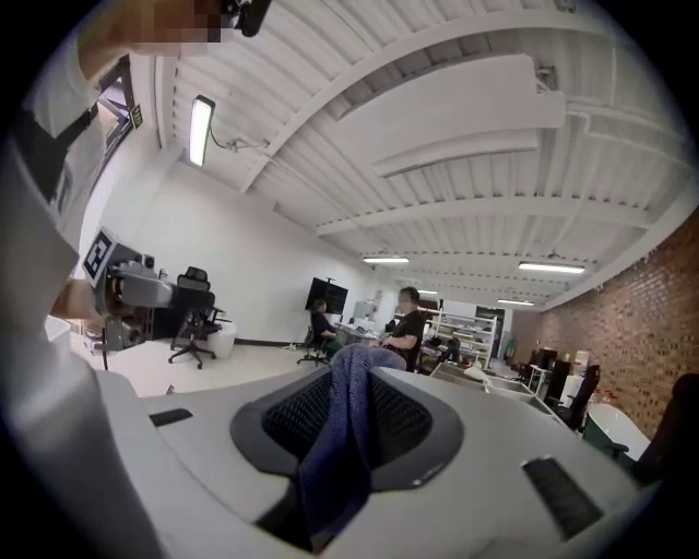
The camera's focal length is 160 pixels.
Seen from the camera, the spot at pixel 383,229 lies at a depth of 3.14 meters.
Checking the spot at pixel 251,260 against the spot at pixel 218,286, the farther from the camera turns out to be the spot at pixel 251,260.
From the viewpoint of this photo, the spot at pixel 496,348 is 5.33 meters away.
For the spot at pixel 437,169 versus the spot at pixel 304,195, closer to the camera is the spot at pixel 437,169.
